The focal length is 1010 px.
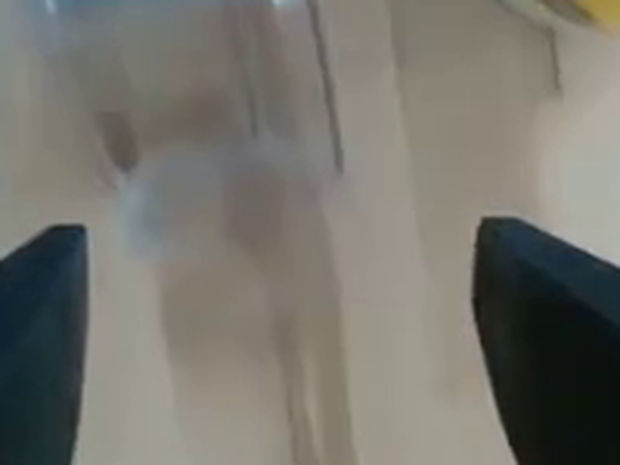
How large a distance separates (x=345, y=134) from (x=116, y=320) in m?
0.10

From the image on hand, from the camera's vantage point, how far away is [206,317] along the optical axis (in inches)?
13.05

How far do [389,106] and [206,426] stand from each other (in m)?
0.12

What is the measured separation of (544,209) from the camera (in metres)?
0.35

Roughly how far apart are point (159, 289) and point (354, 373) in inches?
2.83

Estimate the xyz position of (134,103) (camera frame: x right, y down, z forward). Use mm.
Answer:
(-55, -40, 313)

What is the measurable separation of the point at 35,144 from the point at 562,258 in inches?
9.33

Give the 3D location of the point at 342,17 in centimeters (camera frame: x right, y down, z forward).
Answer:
(1.0, -7.0, 32.5)

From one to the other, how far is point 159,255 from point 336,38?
9.0 centimetres

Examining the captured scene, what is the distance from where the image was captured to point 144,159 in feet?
1.04

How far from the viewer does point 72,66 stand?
30.6cm

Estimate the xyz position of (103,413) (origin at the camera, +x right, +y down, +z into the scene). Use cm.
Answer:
(-6.7, 5.7, 32.8)

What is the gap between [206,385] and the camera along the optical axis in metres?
0.34

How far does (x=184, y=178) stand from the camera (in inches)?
12.65

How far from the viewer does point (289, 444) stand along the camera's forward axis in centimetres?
34.6

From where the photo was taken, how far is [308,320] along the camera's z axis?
1.117 ft

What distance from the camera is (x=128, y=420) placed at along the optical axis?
33.0 cm
